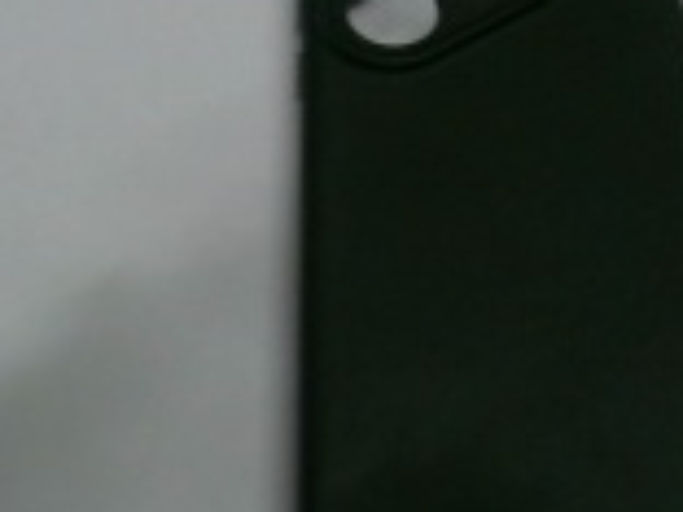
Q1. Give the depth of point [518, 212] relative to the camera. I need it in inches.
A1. ~6.9 inches

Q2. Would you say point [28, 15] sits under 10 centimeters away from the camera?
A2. no

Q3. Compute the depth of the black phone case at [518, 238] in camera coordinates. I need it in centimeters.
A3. ~17.3 centimeters

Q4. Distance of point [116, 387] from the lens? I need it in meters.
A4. ~0.168 meters

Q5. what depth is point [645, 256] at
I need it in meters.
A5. ~0.172 meters

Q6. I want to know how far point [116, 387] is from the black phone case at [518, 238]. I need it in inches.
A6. ~3.0 inches

